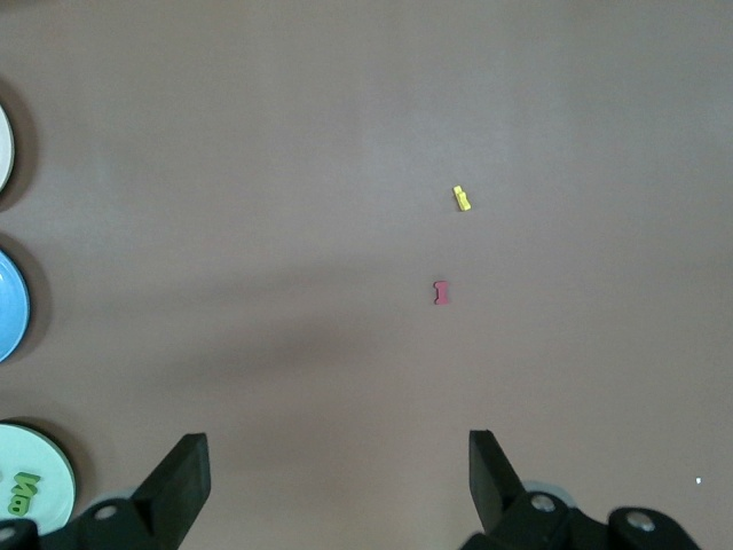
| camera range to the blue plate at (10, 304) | 60.4 cm |
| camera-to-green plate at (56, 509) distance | 64.0 cm |
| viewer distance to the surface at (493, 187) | 59.4 cm |
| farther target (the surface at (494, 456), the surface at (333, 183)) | the surface at (333, 183) |
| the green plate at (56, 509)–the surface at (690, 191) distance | 100.1 cm |
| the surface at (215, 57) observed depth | 56.6 cm |
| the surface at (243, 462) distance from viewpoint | 64.7 cm |
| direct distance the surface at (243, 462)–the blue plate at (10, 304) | 39.0 cm |
